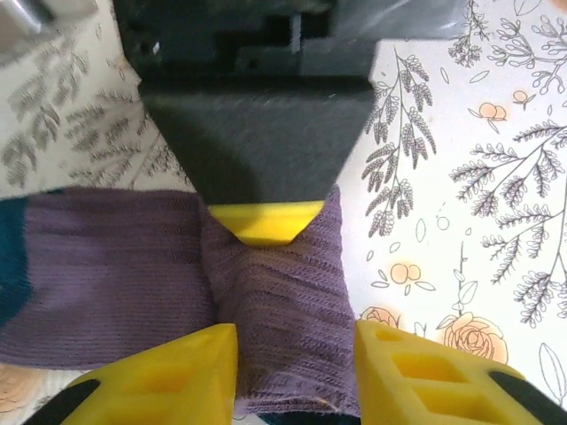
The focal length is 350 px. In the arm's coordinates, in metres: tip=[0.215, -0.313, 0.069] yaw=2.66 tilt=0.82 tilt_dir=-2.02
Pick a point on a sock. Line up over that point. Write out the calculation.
Sock: at (284, 296)
Where the gripper would land: (294, 340)
Offset right in the image ≈ -0.002 m
Offset up in the image ≈ 0.013 m
Image right, in the arm's axes = (cos(yaw), sin(yaw)) = (cos(2.66), sin(2.66)) = (-0.886, 0.463)
Image up, in the arm's axes = (-sin(yaw), cos(yaw)) = (-0.463, -0.886)
Move = offset right * image right + offset up * image up = -0.002 * (-0.886, 0.463) + 0.013 * (-0.463, -0.886) = (-0.004, -0.012) m
New position = tip + move = (0.215, -0.313) + (-0.004, -0.012) = (0.211, -0.325) m
Distance to move = sqrt((-0.004)^2 + (-0.012)^2) = 0.013 m
Already lined up (within 0.02 m)? 0.013 < 0.02, so yes
